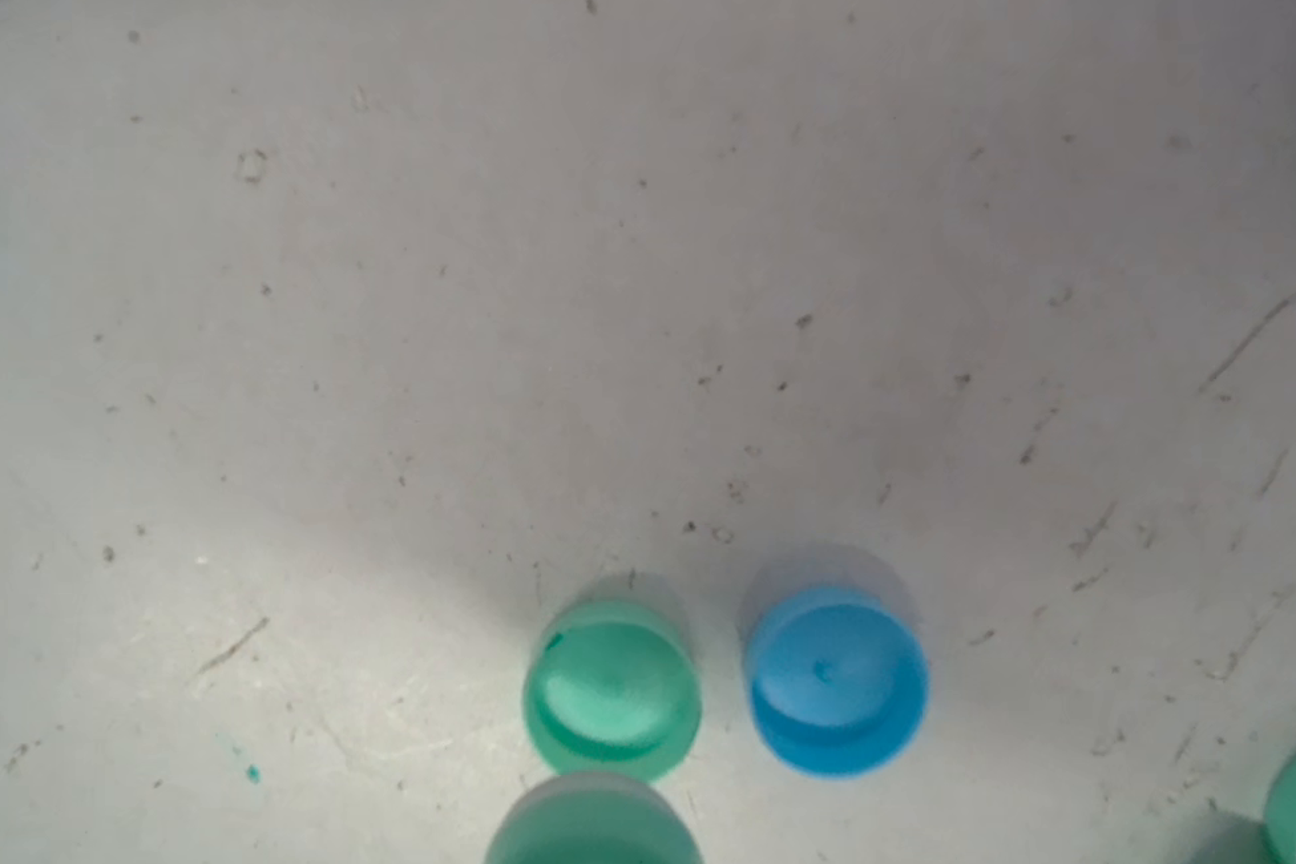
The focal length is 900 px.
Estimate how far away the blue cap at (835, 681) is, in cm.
13.5
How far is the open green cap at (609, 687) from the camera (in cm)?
13.5
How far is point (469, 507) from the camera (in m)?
0.135
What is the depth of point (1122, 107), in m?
0.123
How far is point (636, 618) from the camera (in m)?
0.133
